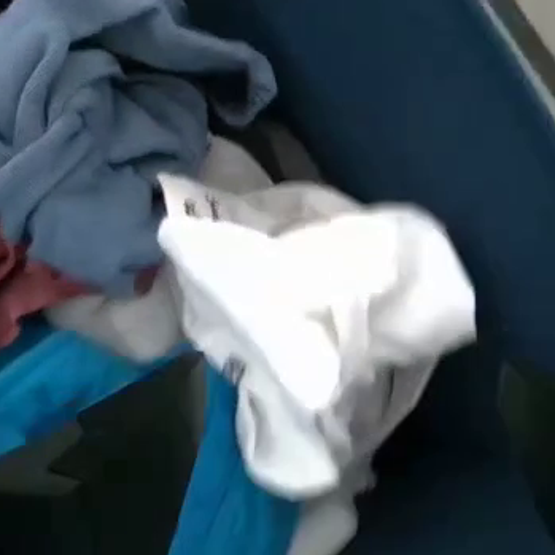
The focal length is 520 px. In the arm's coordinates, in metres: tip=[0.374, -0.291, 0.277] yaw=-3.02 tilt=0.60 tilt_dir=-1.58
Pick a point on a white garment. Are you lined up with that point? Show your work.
White garment: at (322, 320)
Going straight down, the gripper lands at: (328, 388)
Error right in the image ≈ -0.001 m
Error up in the image ≈ 0.022 m
Image right, in the arm's axes = (cos(yaw), sin(yaw)) = (cos(-3.02), sin(-3.02)) = (-0.993, -0.121)
Image up, in the arm's axes = (-sin(yaw), cos(yaw)) = (0.121, -0.993)
Move = error right * image right + error up * image up = -0.001 * (-0.993, -0.121) + 0.022 * (0.121, -0.993) = (0.004, -0.022) m
New position = tip + move = (0.374, -0.291) + (0.004, -0.022) = (0.378, -0.313) m
Distance to move = sqrt(0.004^2 + (-0.022)^2) = 0.022 m
Lined up (within 0.02 m)? 0.022 >= 0.02, so no
